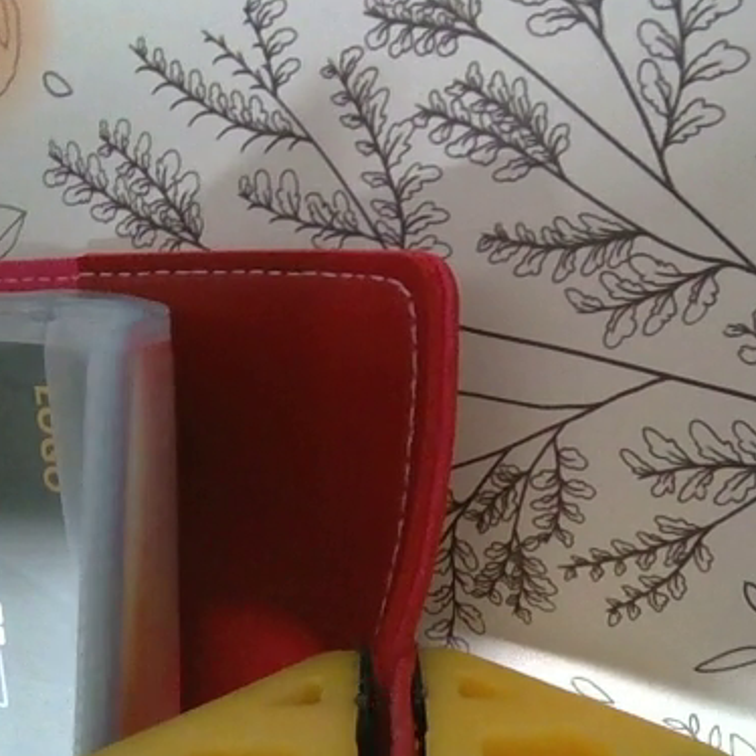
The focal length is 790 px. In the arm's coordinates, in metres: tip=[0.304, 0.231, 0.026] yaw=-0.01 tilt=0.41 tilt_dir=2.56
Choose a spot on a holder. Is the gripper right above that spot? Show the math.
Holder: pixel (304, 449)
Going straight down, the gripper lands at: (390, 686)
Error right in the image ≈ -0.015 m
Error up in the image ≈ 0.025 m
Image right, in the arm's axes = (cos(yaw), sin(yaw)) = (cos(-0.01), sin(-0.01)) = (1.000, -0.010)
Image up, in the arm's axes = (-sin(yaw), cos(yaw)) = (0.010, 1.000)
Move = error right · image right + error up · image up = -0.015 · (1.000, -0.010) + 0.025 · (0.010, 1.000) = (-0.015, 0.025) m
Target = tip + move = (0.304, 0.231) + (-0.015, 0.025) = (0.289, 0.256) m
Length of the move = √((-0.015)² + 0.025²) = 0.029 m
Lined up (within 0.02 m)? 0.029 ≥ 0.02, so no
